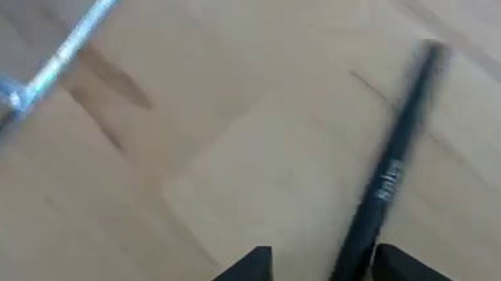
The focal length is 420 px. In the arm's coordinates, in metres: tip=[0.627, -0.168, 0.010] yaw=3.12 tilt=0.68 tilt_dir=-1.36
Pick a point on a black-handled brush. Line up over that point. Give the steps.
Black-handled brush: at (376, 209)
Going straight down, the gripper lands at: (328, 268)
Offset right in the picture ≈ 0.014 m
Offset up in the picture ≈ 0.016 m
Picture right, in the arm's axes = (cos(yaw), sin(yaw)) = (cos(3.12), sin(3.12)) = (-1.000, 0.022)
Picture up, in the arm's axes = (-sin(yaw), cos(yaw)) = (-0.022, -1.000)
Move = offset right × picture right + offset up × picture up = 0.014 × (-1.000, 0.022) + 0.016 × (-0.022, -1.000) = (-0.014, -0.016) m
Goal = tip + move = (0.627, -0.168) + (-0.014, -0.016) = (0.613, -0.184) m
Distance to move = √((-0.014)² + (-0.016)²) = 0.021 m
Lined up already (within 0.02 m)? 0.021 ≥ 0.02, so no
